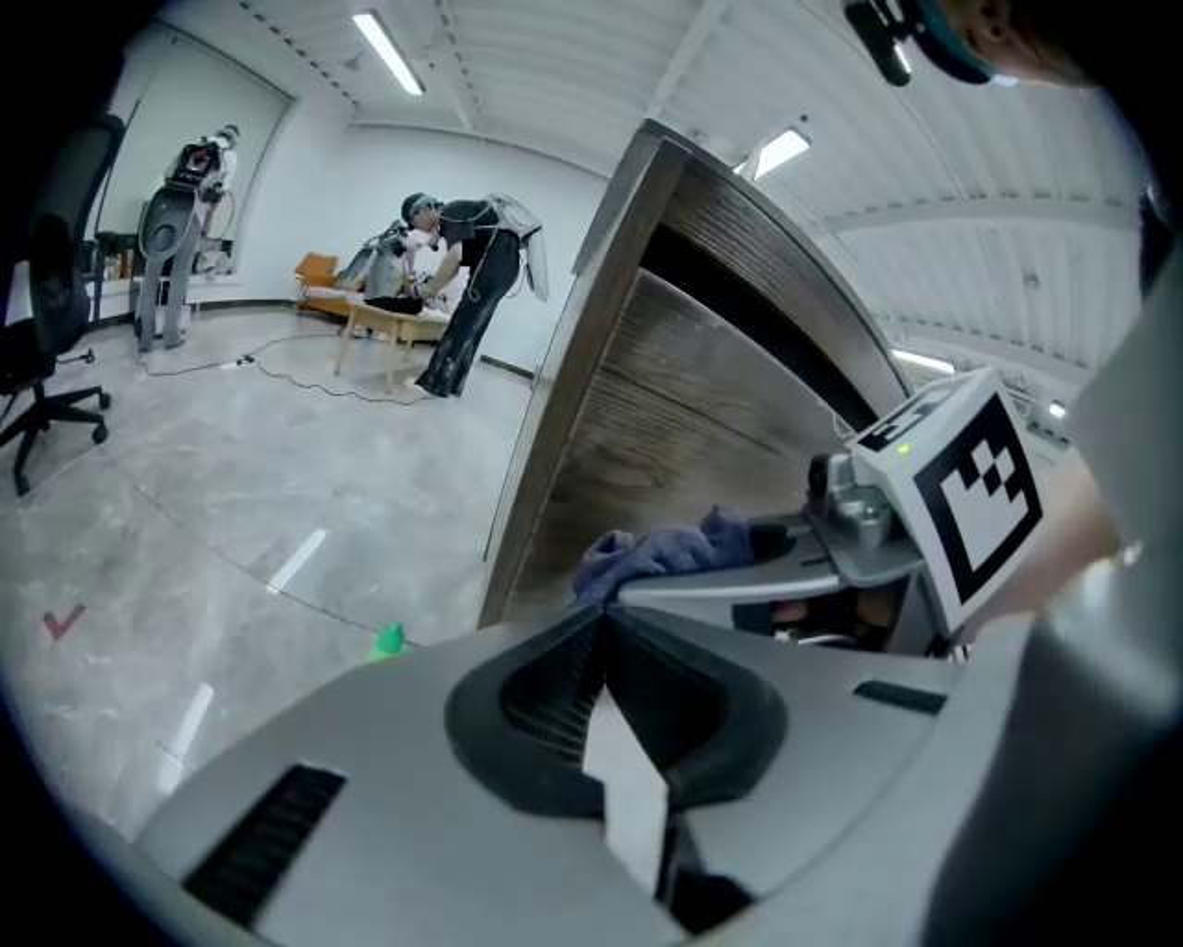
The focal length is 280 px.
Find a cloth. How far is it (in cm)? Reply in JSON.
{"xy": [721, 541], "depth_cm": 14.4}
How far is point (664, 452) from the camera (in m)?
0.193
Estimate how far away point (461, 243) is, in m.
1.235
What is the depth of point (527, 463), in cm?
17.7
